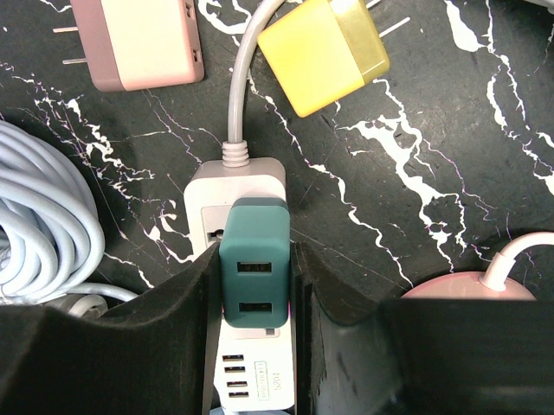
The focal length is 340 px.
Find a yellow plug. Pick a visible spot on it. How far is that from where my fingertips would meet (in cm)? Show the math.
Where the fingertips would meet: pixel (259, 249), depth ≈ 14.9 cm
Yellow plug: pixel (324, 51), depth ≈ 13.9 cm
Forward = object depth - fingertip depth = 13.9 - 14.9 = -1.0 cm
Right of the fingertips ≈ 2.7 cm
Down from the fingertips ≈ -8.2 cm
Straight-line distance = √(forward² + right² + down²) = √((-1.0)² + 2.7² + (-8.2)²) = 8.7 cm
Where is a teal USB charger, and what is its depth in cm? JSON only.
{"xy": [254, 250], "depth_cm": 12.4}
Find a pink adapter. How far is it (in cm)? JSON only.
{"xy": [141, 43], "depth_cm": 14.0}
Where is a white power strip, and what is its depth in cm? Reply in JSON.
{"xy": [254, 369], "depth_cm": 20.5}
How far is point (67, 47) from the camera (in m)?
0.165
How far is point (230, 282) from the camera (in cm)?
12.9
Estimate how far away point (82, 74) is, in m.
0.170
